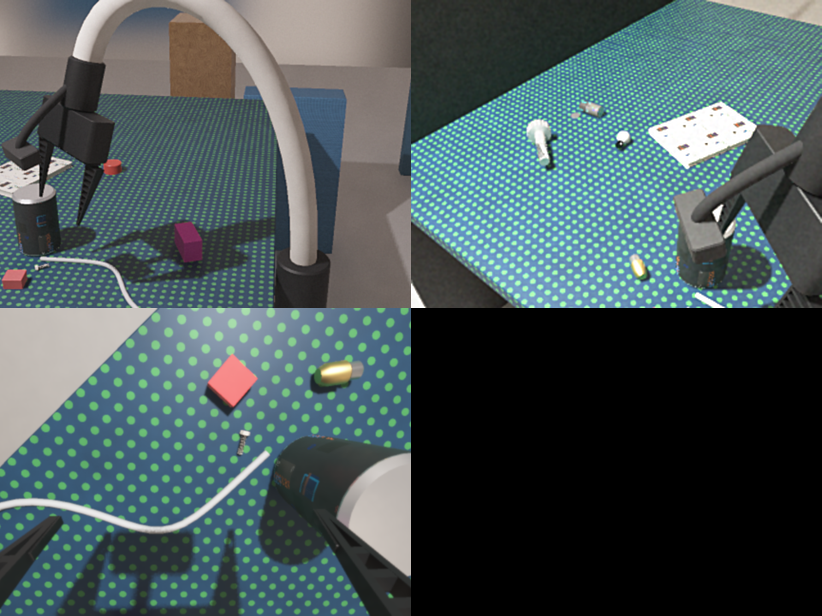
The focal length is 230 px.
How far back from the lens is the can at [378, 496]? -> 11.8 cm
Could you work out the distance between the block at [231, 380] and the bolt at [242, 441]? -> 5.4 cm
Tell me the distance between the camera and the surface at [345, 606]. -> 26.6 cm
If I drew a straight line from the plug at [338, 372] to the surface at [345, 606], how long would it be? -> 25.7 cm
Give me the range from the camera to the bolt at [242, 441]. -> 21.5 cm
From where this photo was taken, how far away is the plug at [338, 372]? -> 19.3 cm
